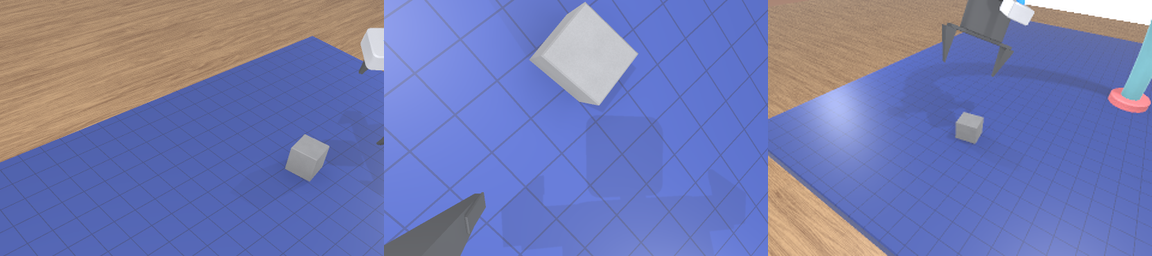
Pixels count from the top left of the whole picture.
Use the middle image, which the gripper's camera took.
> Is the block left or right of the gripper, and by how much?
left 24 millimetres
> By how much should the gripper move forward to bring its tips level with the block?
around 86 millimetres
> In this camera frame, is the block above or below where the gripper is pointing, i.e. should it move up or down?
up
